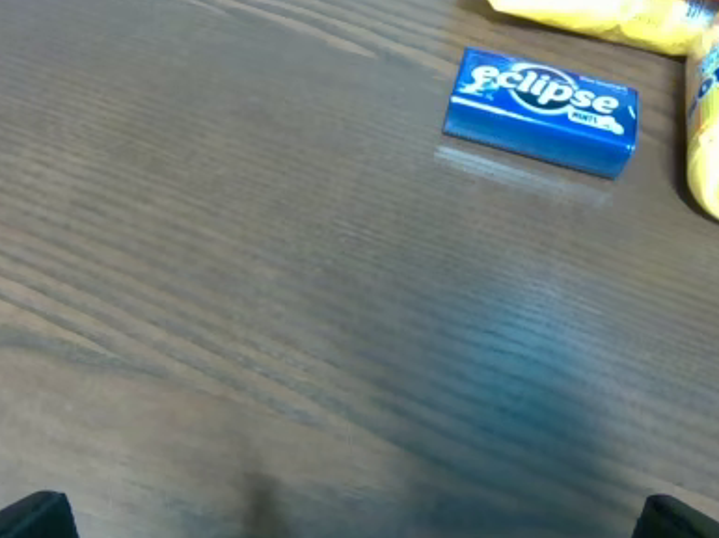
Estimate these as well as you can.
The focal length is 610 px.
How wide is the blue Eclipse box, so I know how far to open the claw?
approximately 3.9 centimeters

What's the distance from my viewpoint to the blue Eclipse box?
approximately 24.3 centimeters

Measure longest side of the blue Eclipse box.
approximately 7.6 centimeters

